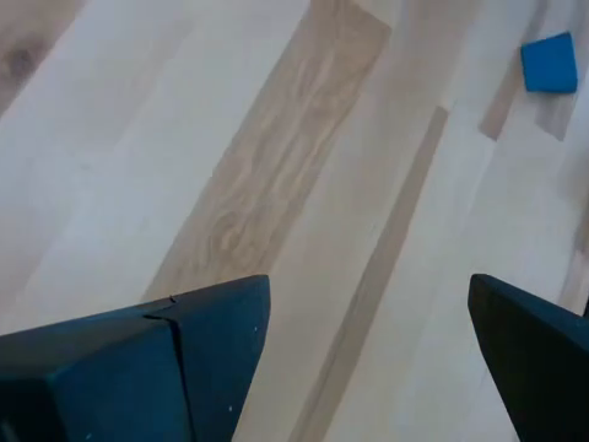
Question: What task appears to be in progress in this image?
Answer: The gripper appears to be positioned to pick up a small block.

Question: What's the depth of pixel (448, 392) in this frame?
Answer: Close to 21.1 cm.

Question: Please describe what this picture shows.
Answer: The picture shows a small blue block resting on a pale wooden surface with brown streaks, with dark gripper fingers visible at the lower left and lower right edges.

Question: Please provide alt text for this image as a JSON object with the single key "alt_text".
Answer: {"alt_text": "A small blue block on a light wooden surface, viewed from a camera mounted near a dark gripper."}

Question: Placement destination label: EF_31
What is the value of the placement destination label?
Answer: The placement destination label is EF_31.

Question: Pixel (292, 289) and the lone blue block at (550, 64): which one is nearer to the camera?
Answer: Pixel (292, 289) is closer.

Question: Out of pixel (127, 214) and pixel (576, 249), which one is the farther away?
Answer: The more distant is pixel (576, 249).

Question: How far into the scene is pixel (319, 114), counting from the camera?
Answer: Roughly 21.3 cm from the viewpoint.

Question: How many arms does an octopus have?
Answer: An octopus has eight arms.

